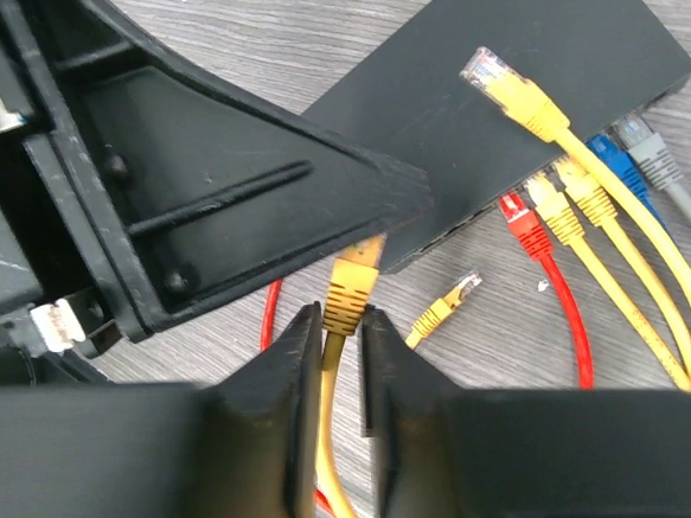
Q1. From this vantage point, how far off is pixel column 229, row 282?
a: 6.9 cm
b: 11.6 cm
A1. b

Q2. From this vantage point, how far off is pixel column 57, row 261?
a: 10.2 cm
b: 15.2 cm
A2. a

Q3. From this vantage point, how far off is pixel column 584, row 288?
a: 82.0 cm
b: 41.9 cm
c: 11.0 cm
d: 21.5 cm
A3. d

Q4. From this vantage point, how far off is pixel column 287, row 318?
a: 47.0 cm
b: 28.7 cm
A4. b

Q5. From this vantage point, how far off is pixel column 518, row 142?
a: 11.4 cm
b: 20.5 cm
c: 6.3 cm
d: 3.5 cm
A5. b

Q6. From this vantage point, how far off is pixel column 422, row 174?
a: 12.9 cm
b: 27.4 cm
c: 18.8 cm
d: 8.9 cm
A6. a

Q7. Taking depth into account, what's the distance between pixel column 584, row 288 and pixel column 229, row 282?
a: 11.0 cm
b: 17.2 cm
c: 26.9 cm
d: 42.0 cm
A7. b

